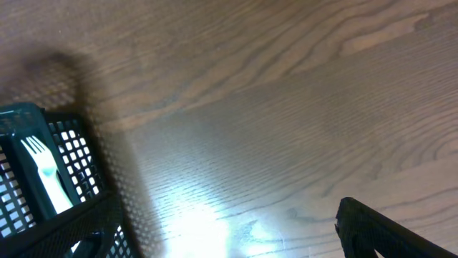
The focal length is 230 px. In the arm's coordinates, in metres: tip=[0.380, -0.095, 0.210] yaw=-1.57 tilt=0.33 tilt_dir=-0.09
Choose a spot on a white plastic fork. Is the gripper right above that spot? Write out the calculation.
White plastic fork: pixel (40, 153)
Going straight down, the gripper lands at: (222, 137)
Error right in the image ≈ -0.235 m
Error up in the image ≈ -0.020 m
Image right, in the arm's axes = (cos(yaw), sin(yaw)) = (cos(-1.57), sin(-1.57)) = (0.001, -1.000)
Image up, in the arm's axes = (-sin(yaw), cos(yaw)) = (1.000, 0.001)
Move = error right × image right + error up × image up = -0.235 × (0.001, -1.000) + (-0.020) × (1.000, 0.001) = (-0.020, 0.235) m
Goal = tip + move = (0.380, -0.095) + (-0.020, 0.235) = (0.360, 0.140) m
Distance to move = √((-0.020)² + 0.235²) = 0.236 m
Lined up (within 0.02 m)? 0.236 ≥ 0.02, so no
